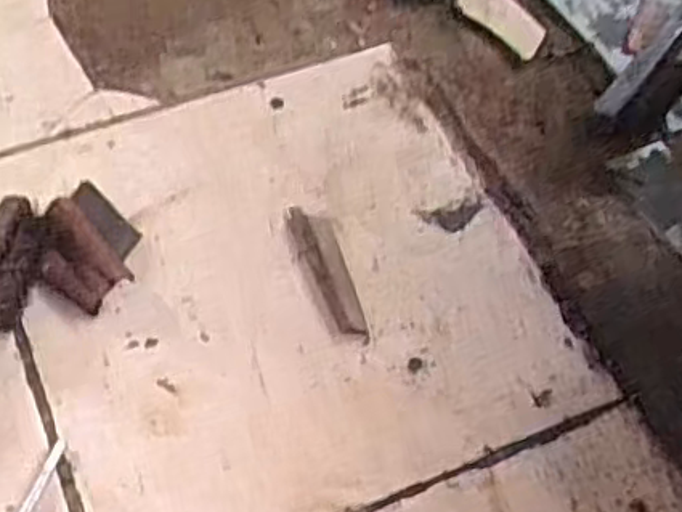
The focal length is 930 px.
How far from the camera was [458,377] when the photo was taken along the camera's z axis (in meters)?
0.696

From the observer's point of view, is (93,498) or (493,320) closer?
(93,498)

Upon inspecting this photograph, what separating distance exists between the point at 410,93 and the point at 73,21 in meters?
0.326

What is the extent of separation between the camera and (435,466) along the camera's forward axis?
2.145 ft

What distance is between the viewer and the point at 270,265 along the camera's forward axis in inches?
28.89

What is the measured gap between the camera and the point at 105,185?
76.6 centimetres

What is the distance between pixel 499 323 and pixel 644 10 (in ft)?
1.225

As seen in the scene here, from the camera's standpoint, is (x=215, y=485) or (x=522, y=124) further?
(x=522, y=124)

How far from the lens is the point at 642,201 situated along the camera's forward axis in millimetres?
773

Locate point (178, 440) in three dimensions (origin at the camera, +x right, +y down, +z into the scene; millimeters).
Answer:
(-115, 131, 655)

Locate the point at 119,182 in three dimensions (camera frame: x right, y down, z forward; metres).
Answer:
(-0.186, -0.062, 0.769)

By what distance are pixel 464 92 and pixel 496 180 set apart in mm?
118

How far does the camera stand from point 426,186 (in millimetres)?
788

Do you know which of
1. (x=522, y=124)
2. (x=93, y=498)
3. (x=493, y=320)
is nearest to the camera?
(x=93, y=498)

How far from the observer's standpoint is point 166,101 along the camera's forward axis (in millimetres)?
828

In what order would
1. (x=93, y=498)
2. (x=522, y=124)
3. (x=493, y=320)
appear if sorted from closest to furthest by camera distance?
(x=93, y=498) → (x=493, y=320) → (x=522, y=124)

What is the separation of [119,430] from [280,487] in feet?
0.400

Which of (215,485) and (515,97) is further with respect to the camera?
(515,97)

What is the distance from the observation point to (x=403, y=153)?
80.4 cm

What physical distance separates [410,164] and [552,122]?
0.464ft

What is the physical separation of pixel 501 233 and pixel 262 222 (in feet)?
0.645

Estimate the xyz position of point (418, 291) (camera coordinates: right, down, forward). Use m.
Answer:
(0.060, 0.028, 0.731)

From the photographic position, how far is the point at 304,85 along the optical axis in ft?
2.771
